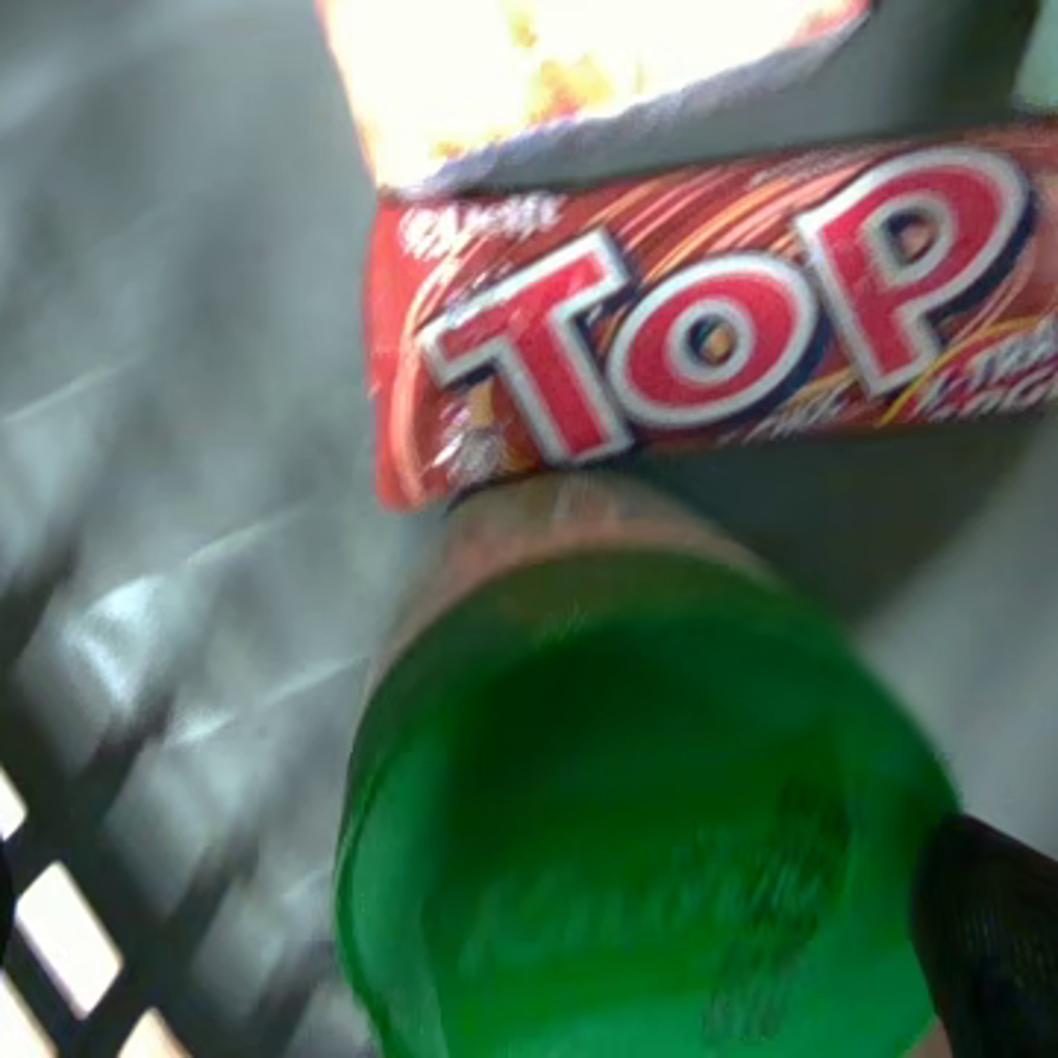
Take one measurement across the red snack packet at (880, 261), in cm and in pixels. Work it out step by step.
True size ≈ 4.2 cm
Edge pixels: (866, 149), (900, 420)
Size in pixels = √((900 - 866)² + (420 - 149)²) = 273 px
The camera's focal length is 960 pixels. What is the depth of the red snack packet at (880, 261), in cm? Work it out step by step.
Distance = focal length × true size / size in pixels = 960 × 4.2 / 273 = 14.8 cm
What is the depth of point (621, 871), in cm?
8.8
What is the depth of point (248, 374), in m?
0.172
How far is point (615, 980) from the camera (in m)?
0.088
